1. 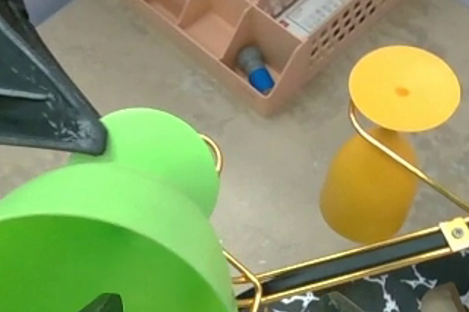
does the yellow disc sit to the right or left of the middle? Right.
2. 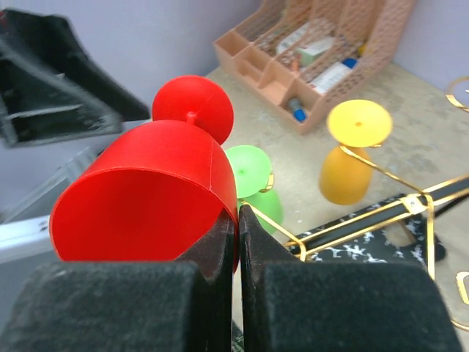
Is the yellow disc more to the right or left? Right.
